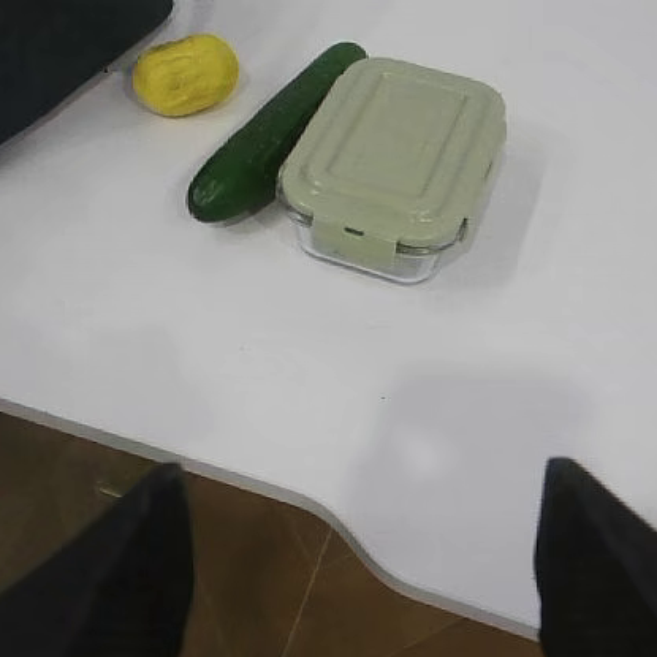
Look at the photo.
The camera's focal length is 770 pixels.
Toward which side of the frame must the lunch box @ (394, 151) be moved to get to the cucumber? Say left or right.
Left.
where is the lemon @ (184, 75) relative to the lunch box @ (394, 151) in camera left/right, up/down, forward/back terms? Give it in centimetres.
Left by 13.0 cm; up by 6.6 cm; forward by 7.3 cm.
